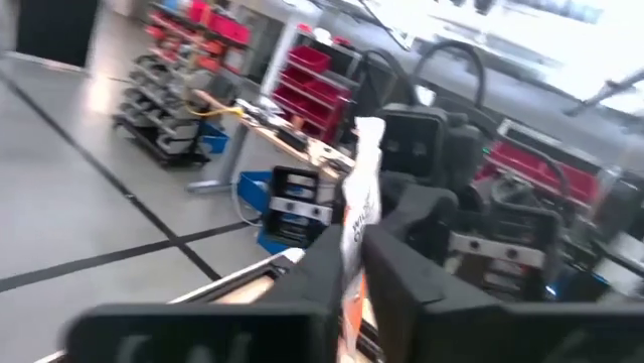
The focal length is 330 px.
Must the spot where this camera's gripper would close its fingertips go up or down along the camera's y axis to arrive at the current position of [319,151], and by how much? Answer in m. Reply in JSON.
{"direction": "up", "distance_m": 0.261}

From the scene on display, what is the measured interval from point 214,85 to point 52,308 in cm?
185.2

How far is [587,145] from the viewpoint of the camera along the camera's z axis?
3674mm

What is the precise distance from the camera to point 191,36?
2.59 meters

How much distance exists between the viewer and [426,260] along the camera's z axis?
76mm

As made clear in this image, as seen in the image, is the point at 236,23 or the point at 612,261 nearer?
the point at 236,23

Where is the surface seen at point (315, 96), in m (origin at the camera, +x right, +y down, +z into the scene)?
(-0.140, -1.341, 4.962)

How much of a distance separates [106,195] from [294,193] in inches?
96.47

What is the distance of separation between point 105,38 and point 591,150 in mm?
6536

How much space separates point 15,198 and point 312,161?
1711 mm

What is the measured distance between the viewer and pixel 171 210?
237.8 cm

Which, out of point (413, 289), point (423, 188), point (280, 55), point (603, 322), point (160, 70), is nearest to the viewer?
point (603, 322)

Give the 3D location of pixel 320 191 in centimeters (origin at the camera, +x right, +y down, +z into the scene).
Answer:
(-0.3, 0.5, 24.2)

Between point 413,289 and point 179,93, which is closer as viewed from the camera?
point 413,289

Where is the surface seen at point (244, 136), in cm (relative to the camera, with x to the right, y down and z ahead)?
(-73.6, -43.6, 297.4)

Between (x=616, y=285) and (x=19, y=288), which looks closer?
(x=19, y=288)

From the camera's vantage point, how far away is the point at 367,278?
3.81 inches

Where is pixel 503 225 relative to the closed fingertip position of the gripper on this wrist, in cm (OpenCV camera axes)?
(9.6, 0.5, 8.2)

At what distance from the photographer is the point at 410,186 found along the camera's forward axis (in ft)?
0.65

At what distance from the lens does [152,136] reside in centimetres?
306.5

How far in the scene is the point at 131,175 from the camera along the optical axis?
257.0 cm

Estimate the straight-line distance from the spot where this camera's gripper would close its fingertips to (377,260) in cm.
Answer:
2.6

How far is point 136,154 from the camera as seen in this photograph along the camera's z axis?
2917 millimetres

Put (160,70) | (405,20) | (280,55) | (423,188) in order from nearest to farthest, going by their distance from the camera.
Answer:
(423,188) < (160,70) < (405,20) < (280,55)

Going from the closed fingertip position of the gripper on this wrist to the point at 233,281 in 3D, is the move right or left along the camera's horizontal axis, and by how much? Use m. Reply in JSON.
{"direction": "left", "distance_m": 0.199}

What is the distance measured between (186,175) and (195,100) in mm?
707

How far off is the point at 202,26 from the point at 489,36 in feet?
10.88
